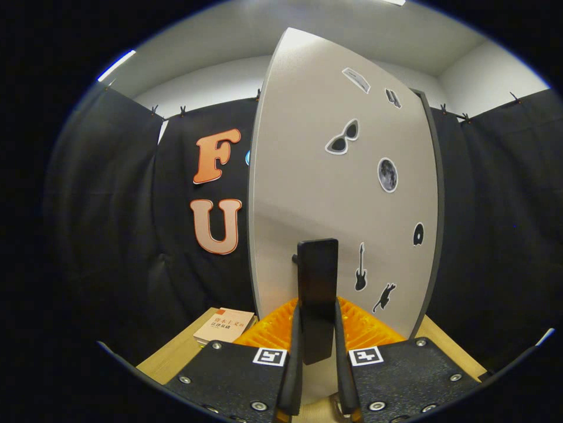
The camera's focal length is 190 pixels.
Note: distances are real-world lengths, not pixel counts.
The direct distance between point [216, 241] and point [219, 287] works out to 25.8 cm.
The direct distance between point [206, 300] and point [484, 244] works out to 145.9 cm.
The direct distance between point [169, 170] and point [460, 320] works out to 187.3 cm.
